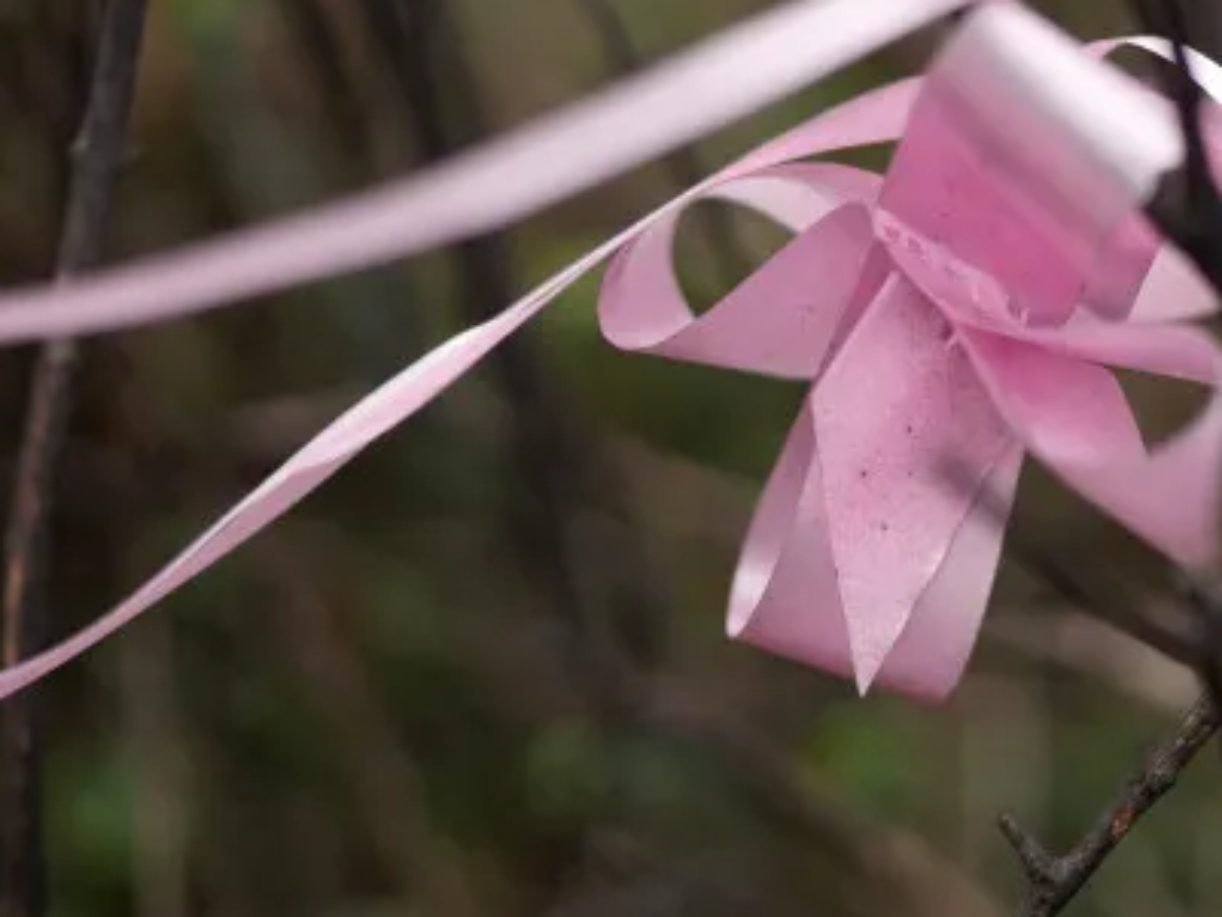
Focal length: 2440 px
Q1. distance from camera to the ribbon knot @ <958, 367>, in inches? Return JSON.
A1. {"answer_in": 13.0}

